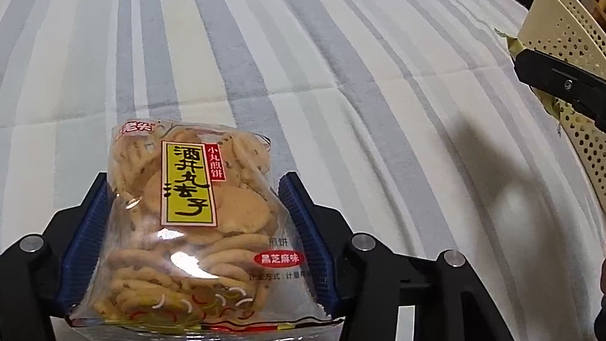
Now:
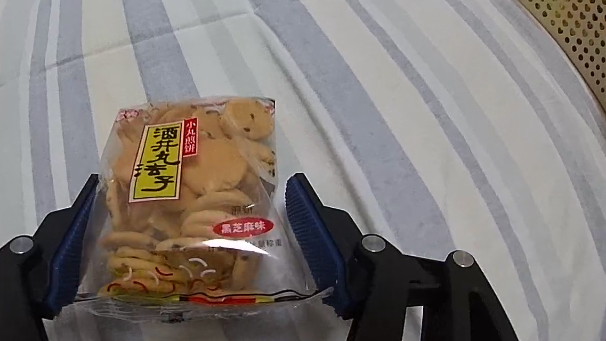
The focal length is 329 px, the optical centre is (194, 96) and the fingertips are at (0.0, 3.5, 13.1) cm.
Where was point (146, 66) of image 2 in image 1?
[245, 128]
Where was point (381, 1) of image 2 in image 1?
[438, 91]
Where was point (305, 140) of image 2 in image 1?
[381, 214]
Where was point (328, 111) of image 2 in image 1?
[400, 192]
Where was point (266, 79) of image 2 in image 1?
[349, 157]
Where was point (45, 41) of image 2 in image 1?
[130, 78]
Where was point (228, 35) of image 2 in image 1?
[318, 109]
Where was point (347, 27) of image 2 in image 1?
[413, 115]
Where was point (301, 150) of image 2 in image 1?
[377, 223]
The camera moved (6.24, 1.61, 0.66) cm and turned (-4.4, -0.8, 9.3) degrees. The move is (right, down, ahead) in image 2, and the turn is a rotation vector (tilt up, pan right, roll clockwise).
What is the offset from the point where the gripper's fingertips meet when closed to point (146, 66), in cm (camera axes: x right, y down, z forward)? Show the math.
Same point in image 1: (245, 128)
Lens distortion: small
With the camera's turn undone = (245, 128) rotated by (4.4, 0.8, -9.3) degrees = (252, 94)
Parallax in x = 252 - 146 = 106 px
Pixels from centre = 252 - 194 = 58 px
Depth = (focal length * move right - pixels from centre * move ahead) / parallax = (329 * 6.24 - 58 * 0.66) / 106 = (2052.96 - 38.28) / 106 = 2014.68 / 106 = 19.0 cm
Right of the camera = (x - centre x) * depth / focal length = (146 - 194) * 19.0 / 329 = -2.8 cm
Down from the camera = (y - centre y) * depth / focal length = (66 - 96) * 19.0 / 329 = -1.7 cm
From the fingertips = (right, down, depth) - fingertips = (-2.8, -1.7, 19.0) - (0.0, 3.5, 13.1) = (-2.8, -5.2, 5.9) cm
Between the fingers? no
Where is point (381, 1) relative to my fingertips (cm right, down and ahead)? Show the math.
Same point in image 1: (438, 91)
Lens distortion: too large to triangulate
Estimated depth ~ 20.4 cm
Right of the camera ~ 13.6 cm
Down from the camera ~ -6.9 cm
From the fingertips = (right, down, depth) - fingertips = (13.6, -6.9, 20.4) - (0.0, 3.5, 13.1) = (13.6, -10.4, 7.3) cm
Between the fingers? no
